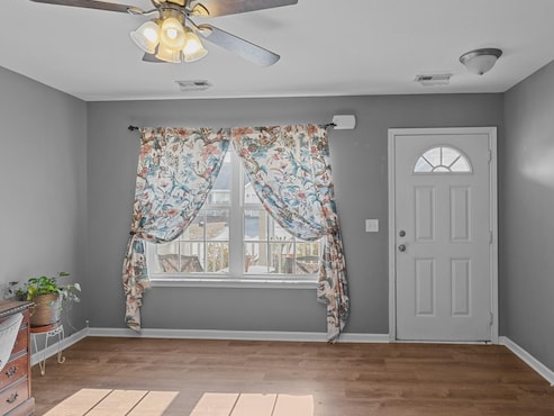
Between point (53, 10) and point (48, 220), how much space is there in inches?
82.1

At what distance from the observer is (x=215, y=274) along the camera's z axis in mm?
4332

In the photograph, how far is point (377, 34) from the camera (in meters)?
2.64

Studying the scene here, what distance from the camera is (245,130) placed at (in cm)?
413

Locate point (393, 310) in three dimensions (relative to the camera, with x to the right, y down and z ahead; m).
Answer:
(1.15, 1.01, 3.95)

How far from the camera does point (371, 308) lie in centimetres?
399

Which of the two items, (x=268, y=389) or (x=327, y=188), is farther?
(x=327, y=188)

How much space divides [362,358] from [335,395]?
756 mm

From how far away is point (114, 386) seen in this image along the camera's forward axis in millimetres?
3178

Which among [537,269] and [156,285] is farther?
[156,285]

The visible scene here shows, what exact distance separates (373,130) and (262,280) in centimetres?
186

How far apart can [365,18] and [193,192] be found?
2.44m

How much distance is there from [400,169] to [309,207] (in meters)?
0.96

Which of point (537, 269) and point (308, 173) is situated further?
point (308, 173)

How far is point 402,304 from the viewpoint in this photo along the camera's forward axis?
3951 millimetres

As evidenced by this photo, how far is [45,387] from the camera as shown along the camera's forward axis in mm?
3192

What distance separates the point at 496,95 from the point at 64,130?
13.6 feet

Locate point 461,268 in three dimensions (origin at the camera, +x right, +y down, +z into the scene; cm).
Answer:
(179, 58, 388)

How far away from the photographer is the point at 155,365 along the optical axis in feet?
11.6

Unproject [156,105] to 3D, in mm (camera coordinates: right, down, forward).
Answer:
(-1218, -1049, 4339)

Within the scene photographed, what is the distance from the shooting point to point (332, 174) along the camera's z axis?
403 centimetres
